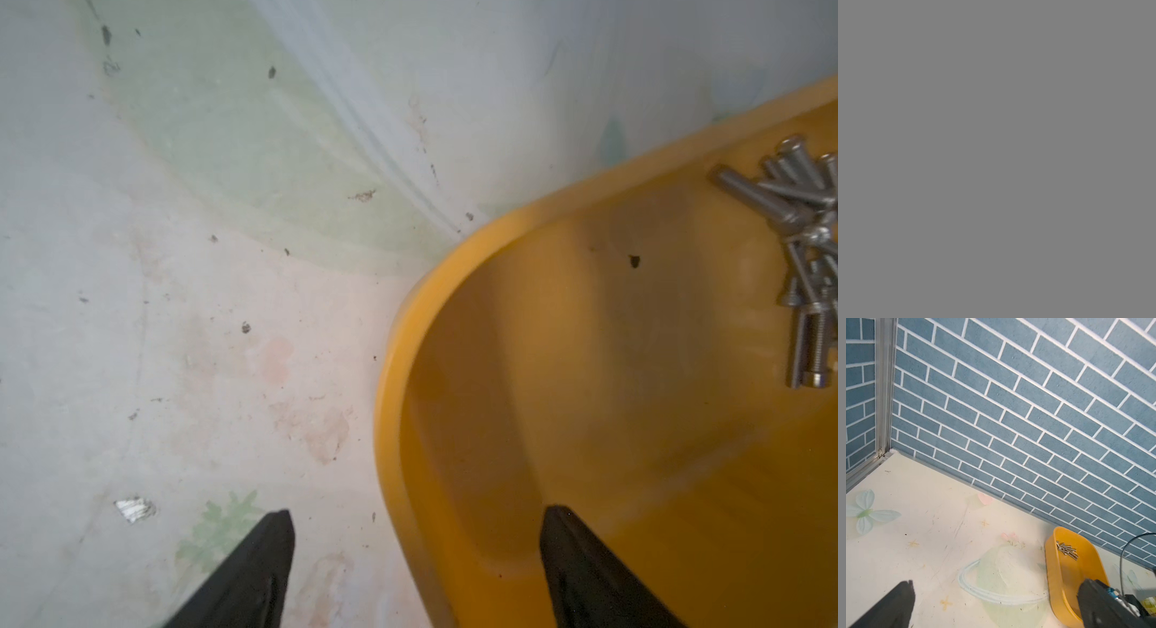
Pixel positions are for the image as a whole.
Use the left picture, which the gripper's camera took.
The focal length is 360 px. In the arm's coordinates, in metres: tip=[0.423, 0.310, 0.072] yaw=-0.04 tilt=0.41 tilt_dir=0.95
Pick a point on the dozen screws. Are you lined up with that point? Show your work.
Dozen screws: pixel (813, 251)
Where the gripper would land: (377, 431)
Error right in the picture ≈ 0.218 m
Error up in the picture ≈ 0.073 m
Picture right, in the arm's axes = (cos(yaw), sin(yaw)) = (cos(-0.04), sin(-0.04)) = (0.999, -0.040)
Picture up, in the arm's axes = (-sin(yaw), cos(yaw)) = (0.040, 0.999)
Move = error right × picture right + error up × picture up = 0.218 × (0.999, -0.040) + 0.073 × (0.040, 0.999) = (0.221, 0.064) m
Target = tip + move = (0.423, 0.310) + (0.221, 0.064) = (0.644, 0.374) m
Distance to move = √(0.221² + 0.064²) = 0.230 m
Lined up (within 0.02 m)? 0.230 ≥ 0.02, so no
